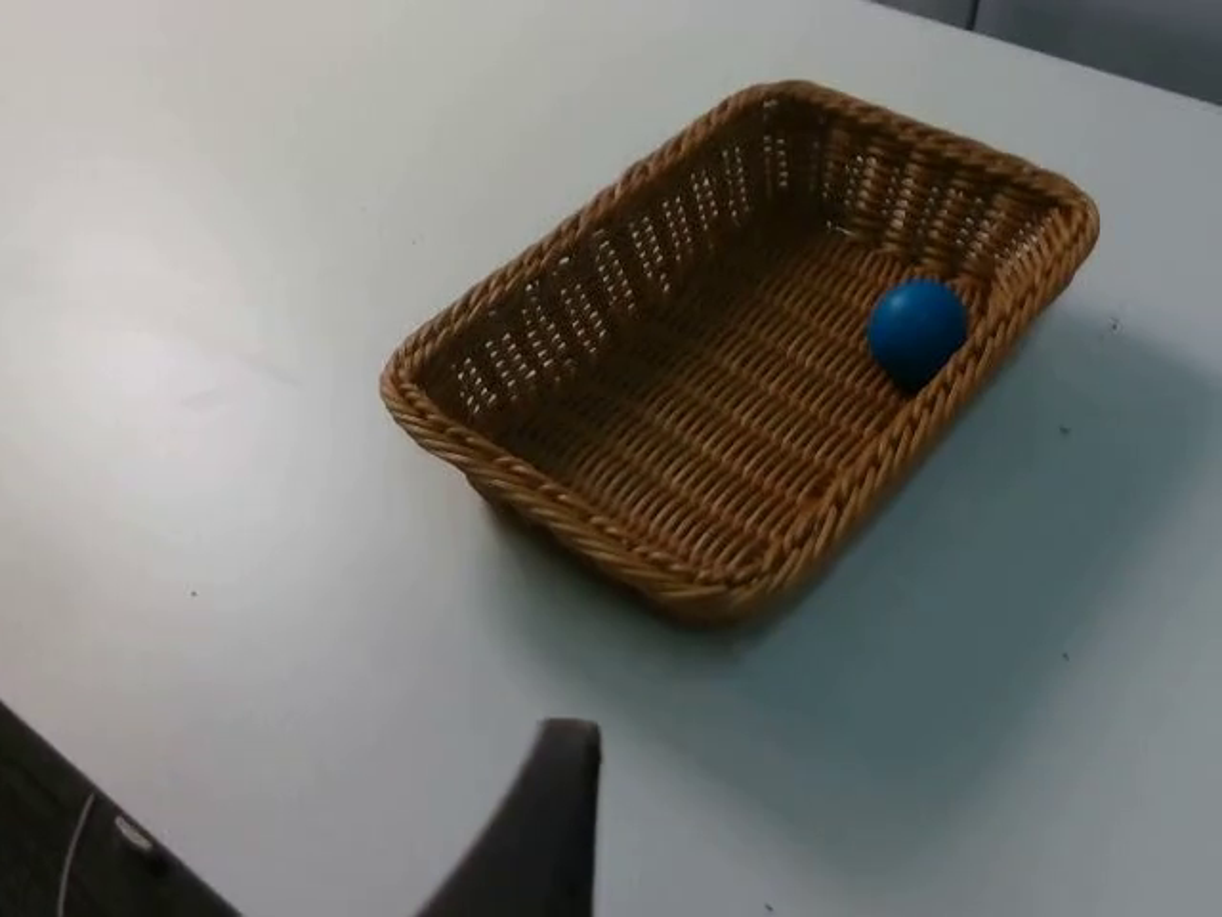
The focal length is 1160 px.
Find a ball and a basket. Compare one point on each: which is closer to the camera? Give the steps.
Ball: at (915, 329), depth ≈ 50.6 cm
Basket: at (552, 514), depth ≈ 41.6 cm
Depths: 41.6 < 50.6
Closer: basket
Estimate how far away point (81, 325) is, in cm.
57.7
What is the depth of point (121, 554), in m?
0.485
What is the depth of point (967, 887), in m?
0.386
